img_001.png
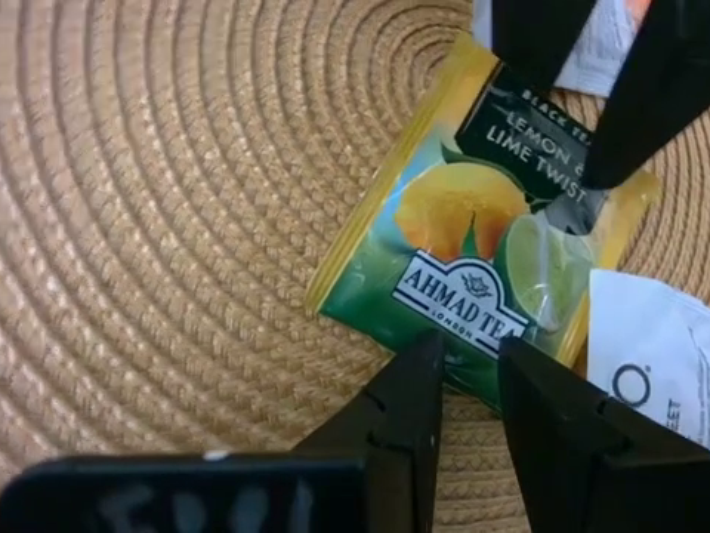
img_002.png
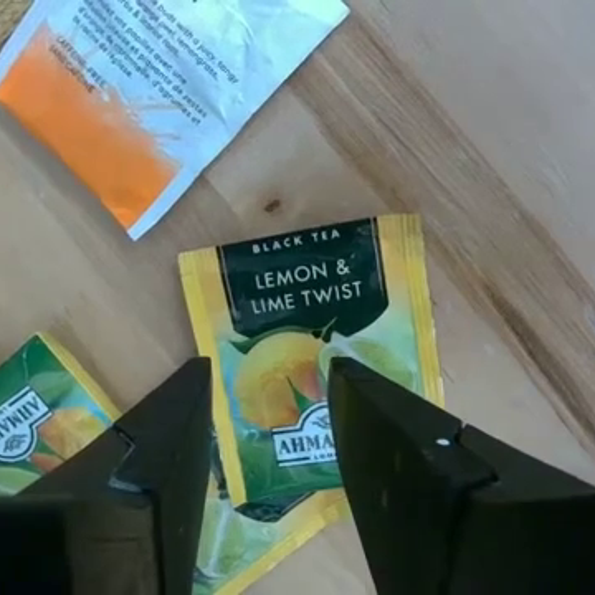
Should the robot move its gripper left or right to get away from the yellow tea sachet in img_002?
right
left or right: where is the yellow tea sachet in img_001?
right
